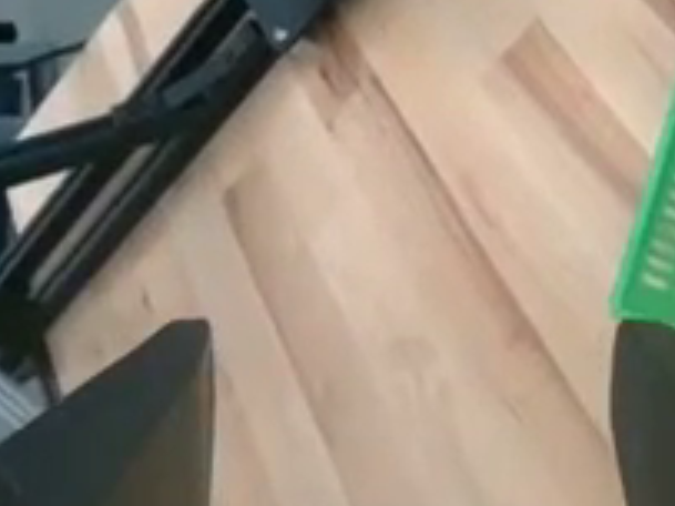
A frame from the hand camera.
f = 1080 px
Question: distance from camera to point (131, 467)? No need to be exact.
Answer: 7 centimetres

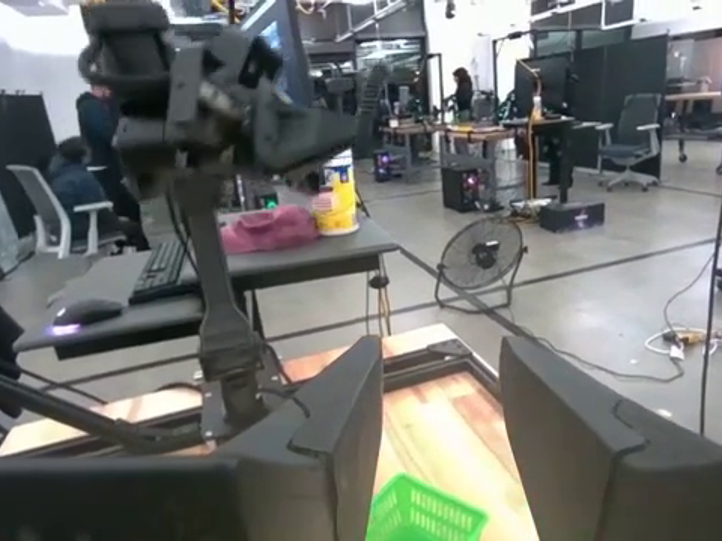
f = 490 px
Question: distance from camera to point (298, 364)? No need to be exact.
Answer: 90 centimetres

